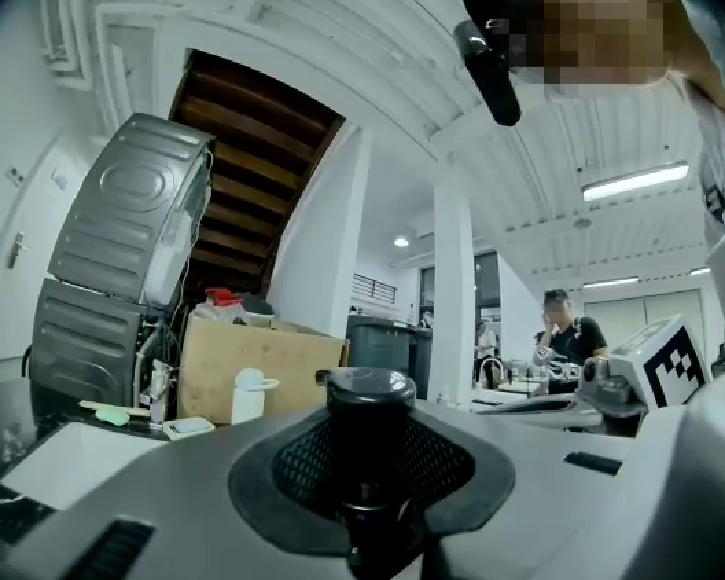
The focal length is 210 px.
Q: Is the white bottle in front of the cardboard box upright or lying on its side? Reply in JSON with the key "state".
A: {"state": "upright"}
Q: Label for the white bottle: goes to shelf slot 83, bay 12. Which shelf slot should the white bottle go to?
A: The white bottle should go to shelf slot 83.
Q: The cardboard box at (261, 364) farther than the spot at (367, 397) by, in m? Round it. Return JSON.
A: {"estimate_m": 0.5}
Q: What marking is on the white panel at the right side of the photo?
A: A black and white checkered marker
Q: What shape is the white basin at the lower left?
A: The white basin looks roughly rectangular.
